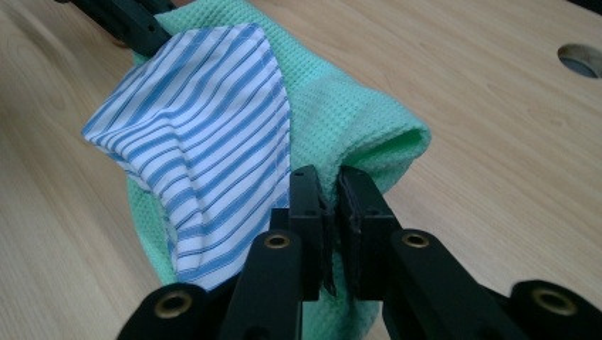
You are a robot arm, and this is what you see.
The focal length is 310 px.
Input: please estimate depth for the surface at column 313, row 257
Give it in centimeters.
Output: 7.6 cm
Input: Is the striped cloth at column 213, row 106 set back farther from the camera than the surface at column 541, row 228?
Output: No
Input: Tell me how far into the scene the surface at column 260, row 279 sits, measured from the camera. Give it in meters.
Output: 0.059 m
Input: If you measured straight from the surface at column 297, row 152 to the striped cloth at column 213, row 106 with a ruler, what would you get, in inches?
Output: 2.0 in
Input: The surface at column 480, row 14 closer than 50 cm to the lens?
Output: Yes
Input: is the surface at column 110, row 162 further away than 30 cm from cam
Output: No
